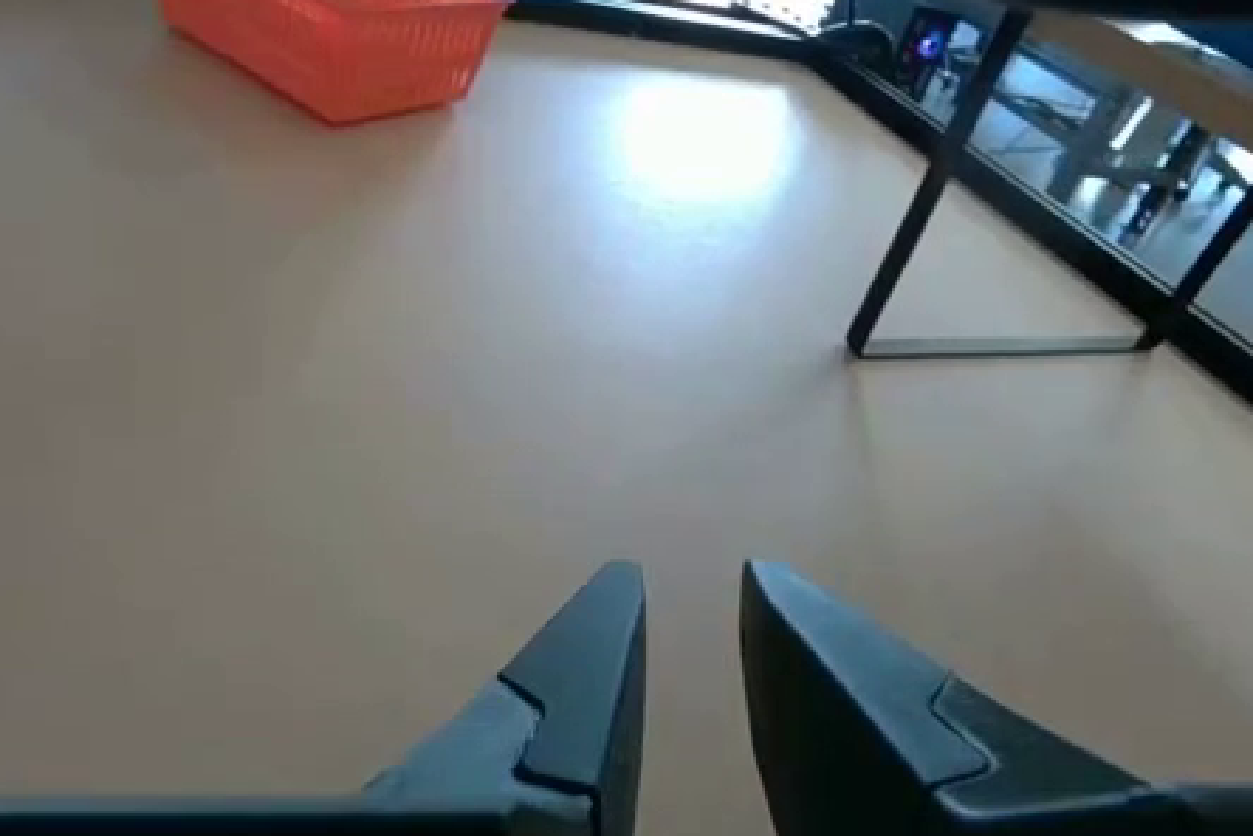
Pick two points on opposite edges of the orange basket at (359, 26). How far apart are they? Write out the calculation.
Real size ≈ 13.8 cm
Edge pixels: (196, 38), (489, 38)
Size in pixels = 489 − 196 = 293 px
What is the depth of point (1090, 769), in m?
0.063
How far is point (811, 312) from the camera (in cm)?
40.7
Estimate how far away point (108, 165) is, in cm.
33.9
